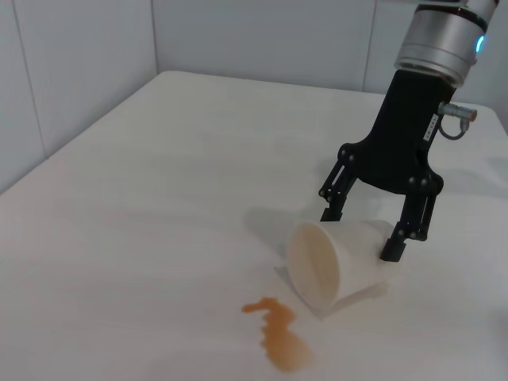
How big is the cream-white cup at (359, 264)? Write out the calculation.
Real size ≈ 9.4 cm
Edges: (287, 266), (399, 263)
Size in the image = √((399 − 287)² + (266 − 263)²) = 112 px
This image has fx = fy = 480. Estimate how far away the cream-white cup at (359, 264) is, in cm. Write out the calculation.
Depth = focal length × real size ÷ size in the image = 480 × 9.4 ÷ 112 = 40.3 cm
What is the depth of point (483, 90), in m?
0.837
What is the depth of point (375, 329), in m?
0.390
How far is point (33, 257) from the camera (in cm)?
44.4
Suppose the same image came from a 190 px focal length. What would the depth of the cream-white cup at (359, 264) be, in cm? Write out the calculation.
Depth = focal length × real size ÷ size in the image = 190 × 9.4 ÷ 112 = 15.9 cm
